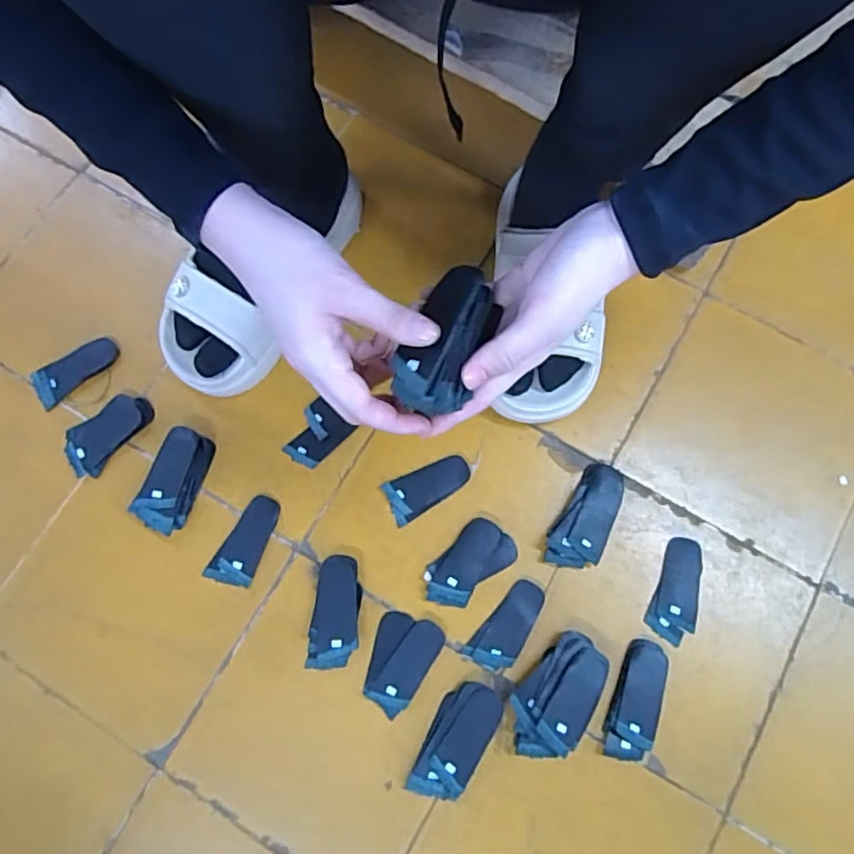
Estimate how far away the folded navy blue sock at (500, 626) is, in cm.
51.5
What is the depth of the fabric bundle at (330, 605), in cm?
51.4
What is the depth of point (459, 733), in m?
0.479
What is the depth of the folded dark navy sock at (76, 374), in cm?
57.1
